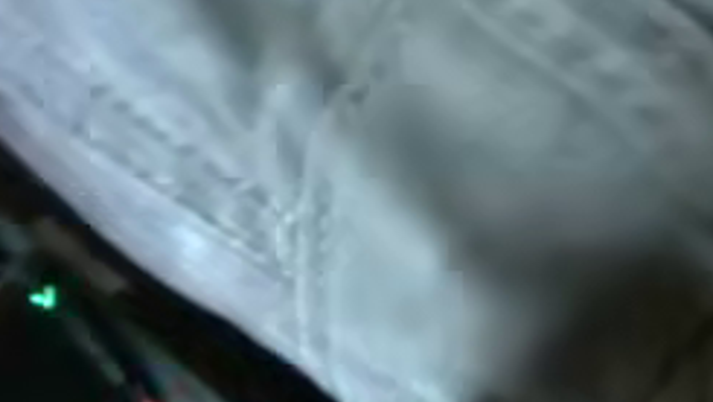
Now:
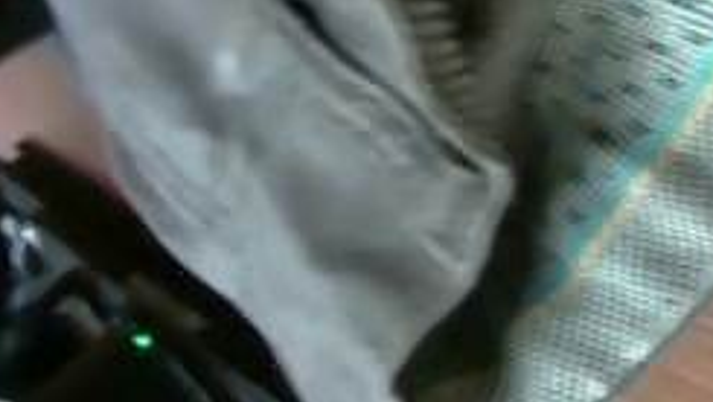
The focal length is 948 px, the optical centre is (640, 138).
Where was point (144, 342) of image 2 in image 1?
[45, 299]
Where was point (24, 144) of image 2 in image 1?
out of view
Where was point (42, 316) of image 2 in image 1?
out of view
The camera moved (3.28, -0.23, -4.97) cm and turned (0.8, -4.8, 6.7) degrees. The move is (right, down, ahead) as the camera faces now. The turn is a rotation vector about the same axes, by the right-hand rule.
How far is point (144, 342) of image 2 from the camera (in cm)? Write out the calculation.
Match in image 1: (45, 299)
Lens distortion: too large to triangulate
Depth by eye ≈ 35.2 cm
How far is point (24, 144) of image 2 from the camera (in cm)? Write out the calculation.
Match in image 1: out of view, so can't triangulate
Depth by eye ≈ 44.1 cm
